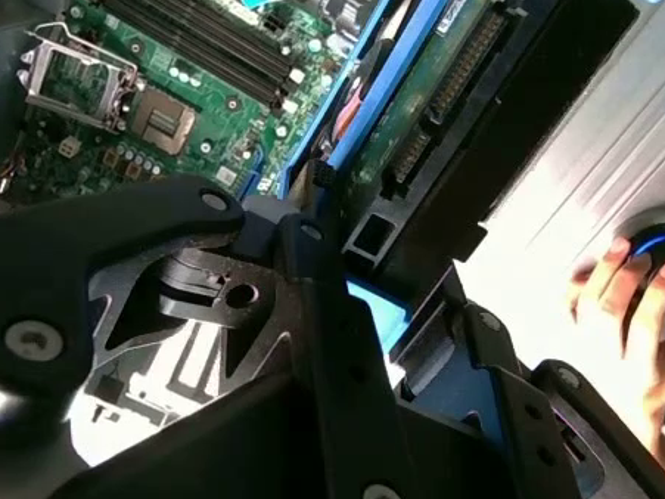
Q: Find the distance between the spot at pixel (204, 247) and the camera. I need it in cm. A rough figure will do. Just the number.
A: 10
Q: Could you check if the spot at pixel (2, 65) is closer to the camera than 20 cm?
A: no
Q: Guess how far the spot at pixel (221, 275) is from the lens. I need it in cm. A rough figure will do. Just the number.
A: 11
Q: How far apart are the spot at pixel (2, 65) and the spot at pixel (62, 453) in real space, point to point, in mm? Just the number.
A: 373
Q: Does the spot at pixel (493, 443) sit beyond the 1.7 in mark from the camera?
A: yes
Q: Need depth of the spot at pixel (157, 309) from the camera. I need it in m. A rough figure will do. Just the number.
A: 0.11
